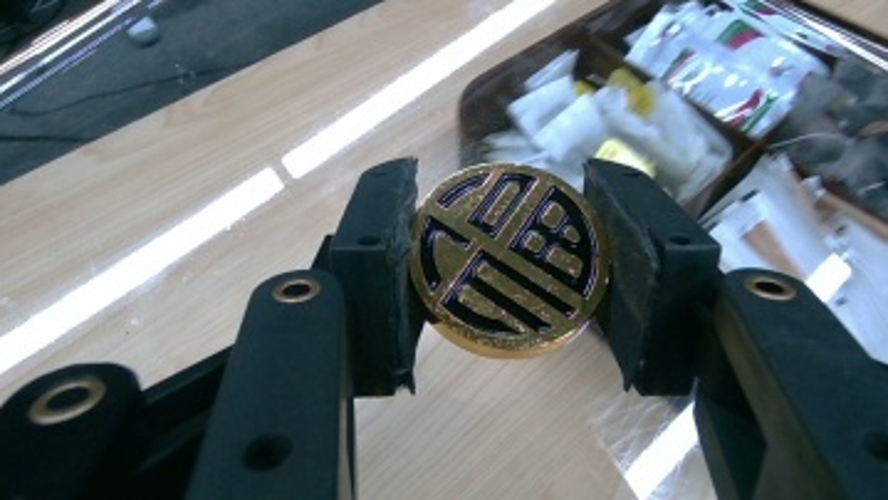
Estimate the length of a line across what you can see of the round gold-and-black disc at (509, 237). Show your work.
Real size ≈ 3.5 cm
Endpoints: (509, 164), (509, 355)
Size in the image = 355 - 164 = 191 px
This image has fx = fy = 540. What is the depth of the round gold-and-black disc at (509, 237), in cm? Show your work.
Distance from the camera = focal length · real size / size in the image = 540 · 3.5 / 191 = 9.9 cm
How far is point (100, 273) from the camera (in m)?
0.290
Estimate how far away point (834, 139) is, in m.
0.281
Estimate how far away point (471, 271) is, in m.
0.093
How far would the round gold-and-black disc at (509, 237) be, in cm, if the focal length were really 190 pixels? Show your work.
Distance from the camera = focal length · real size / size in the image = 190 · 3.5 / 191 = 3.5 cm
